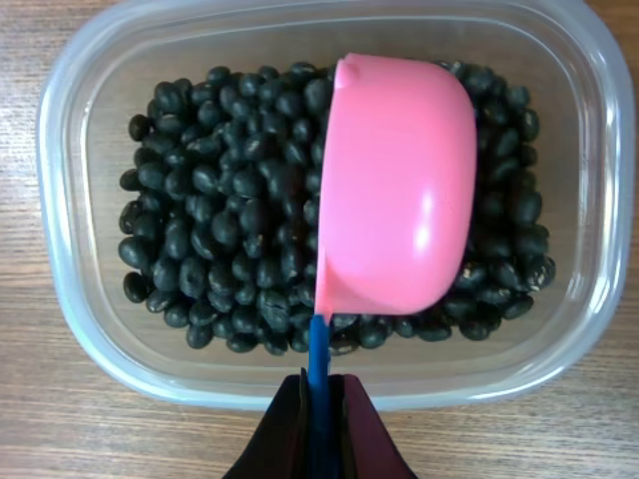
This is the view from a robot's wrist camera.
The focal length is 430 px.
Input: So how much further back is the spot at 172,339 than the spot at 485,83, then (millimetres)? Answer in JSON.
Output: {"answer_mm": 67}
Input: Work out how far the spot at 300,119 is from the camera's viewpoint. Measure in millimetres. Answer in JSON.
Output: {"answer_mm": 136}
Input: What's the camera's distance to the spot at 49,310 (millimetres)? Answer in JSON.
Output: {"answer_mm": 206}
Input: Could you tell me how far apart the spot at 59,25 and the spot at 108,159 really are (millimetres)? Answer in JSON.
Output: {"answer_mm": 60}
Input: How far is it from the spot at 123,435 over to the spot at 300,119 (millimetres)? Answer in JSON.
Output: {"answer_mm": 181}
